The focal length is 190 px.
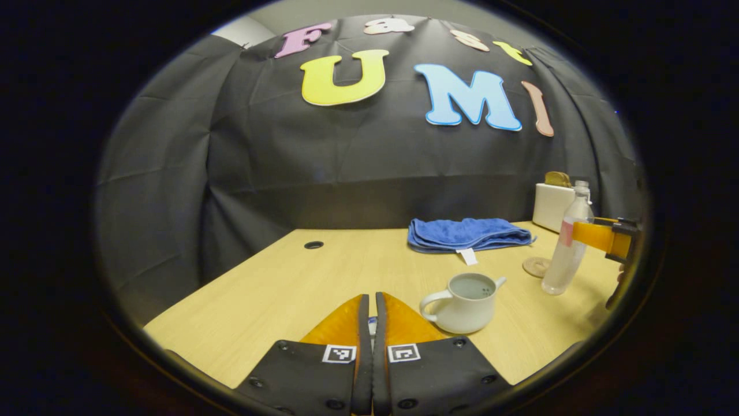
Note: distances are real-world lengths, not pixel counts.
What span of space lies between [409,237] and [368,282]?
0.731ft

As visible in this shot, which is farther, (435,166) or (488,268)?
(435,166)

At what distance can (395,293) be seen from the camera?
0.913 feet

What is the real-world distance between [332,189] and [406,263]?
0.365 metres

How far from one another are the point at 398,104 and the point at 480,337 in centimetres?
69.1

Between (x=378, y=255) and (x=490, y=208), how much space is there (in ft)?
1.468

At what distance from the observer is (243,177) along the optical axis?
1.904 ft

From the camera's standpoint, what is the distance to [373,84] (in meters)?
0.483

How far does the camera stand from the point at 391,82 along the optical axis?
48.7 centimetres

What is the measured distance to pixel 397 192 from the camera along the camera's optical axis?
1.930ft

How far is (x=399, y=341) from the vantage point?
7.1 cm

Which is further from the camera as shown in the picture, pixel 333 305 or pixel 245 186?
pixel 245 186

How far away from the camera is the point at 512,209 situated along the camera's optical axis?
55.2cm

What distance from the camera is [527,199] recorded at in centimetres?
53.4

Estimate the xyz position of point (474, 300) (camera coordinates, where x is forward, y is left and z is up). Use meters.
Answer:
(0.152, -0.111, -0.104)

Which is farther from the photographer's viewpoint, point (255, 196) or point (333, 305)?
point (255, 196)

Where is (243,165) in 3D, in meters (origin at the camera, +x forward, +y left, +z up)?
(0.565, 0.482, 0.210)

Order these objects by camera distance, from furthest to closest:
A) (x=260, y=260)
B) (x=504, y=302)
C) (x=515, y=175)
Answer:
(x=515, y=175), (x=260, y=260), (x=504, y=302)

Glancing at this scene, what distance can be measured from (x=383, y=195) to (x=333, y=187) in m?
0.165

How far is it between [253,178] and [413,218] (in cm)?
60.7

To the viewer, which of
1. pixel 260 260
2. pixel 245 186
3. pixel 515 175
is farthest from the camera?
pixel 245 186

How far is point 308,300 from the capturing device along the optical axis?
25.8cm

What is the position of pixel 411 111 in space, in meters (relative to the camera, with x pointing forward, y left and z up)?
(0.514, -0.141, 0.386)
